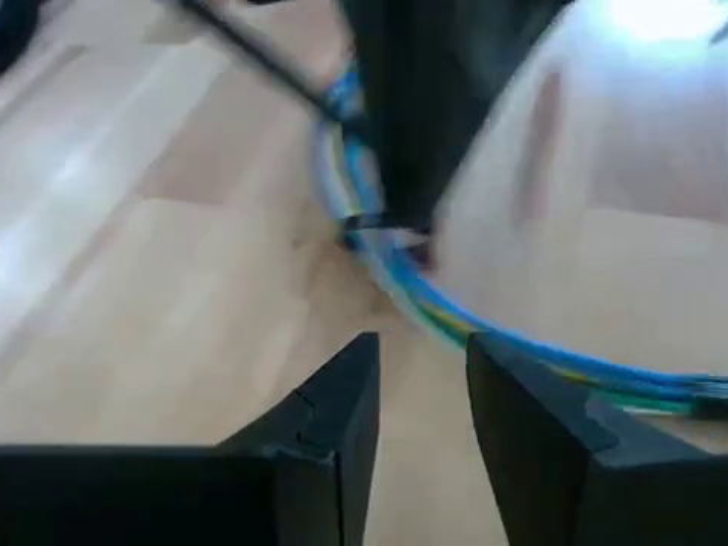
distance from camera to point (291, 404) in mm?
72
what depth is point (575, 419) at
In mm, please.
67
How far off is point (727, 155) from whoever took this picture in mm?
165
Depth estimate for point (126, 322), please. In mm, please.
179
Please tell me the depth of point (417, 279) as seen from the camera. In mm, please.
159
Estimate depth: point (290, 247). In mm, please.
182
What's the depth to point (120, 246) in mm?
202
